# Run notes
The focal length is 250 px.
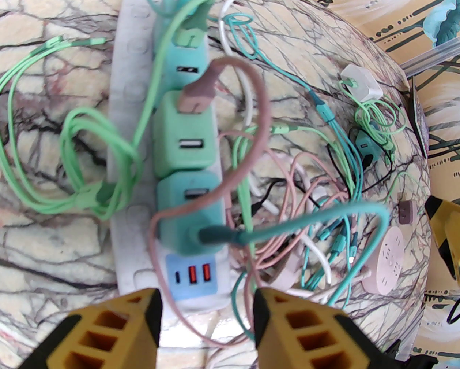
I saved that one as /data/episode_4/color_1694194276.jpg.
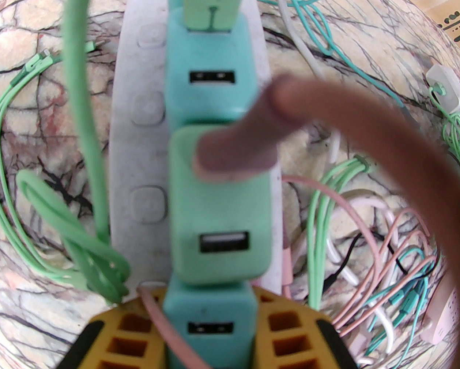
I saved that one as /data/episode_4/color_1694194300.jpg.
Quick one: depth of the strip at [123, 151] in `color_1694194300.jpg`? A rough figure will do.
Roughly 89 mm.

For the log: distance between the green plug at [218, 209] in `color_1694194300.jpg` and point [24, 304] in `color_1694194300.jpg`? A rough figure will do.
Roughly 170 mm.

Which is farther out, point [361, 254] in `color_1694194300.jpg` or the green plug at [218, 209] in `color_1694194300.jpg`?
Point [361, 254] in `color_1694194300.jpg`.

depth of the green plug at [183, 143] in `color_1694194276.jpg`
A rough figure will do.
Roughly 134 mm.

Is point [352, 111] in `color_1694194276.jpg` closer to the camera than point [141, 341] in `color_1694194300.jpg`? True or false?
False.

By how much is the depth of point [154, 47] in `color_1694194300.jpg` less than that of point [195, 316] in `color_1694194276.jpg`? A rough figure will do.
84 mm.

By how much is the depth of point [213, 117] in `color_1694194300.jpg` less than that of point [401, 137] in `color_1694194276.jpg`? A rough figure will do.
336 mm.

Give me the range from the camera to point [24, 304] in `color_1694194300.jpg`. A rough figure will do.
Roughly 106 mm.

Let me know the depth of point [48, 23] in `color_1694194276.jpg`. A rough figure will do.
Roughly 143 mm.

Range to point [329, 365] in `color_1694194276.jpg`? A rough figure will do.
Roughly 52 mm.

